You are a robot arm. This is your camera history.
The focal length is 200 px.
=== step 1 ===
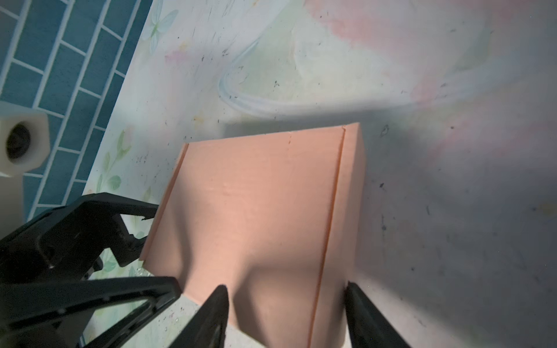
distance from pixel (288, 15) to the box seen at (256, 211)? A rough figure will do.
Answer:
20 centimetres
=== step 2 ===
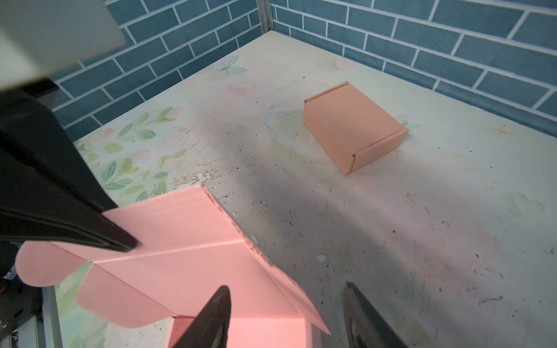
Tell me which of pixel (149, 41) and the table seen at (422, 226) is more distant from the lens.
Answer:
pixel (149, 41)
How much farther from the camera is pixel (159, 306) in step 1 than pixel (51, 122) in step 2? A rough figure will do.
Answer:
2 centimetres
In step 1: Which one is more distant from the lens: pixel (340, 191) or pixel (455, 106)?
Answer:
pixel (455, 106)
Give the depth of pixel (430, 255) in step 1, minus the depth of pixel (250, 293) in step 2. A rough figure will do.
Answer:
-4 centimetres
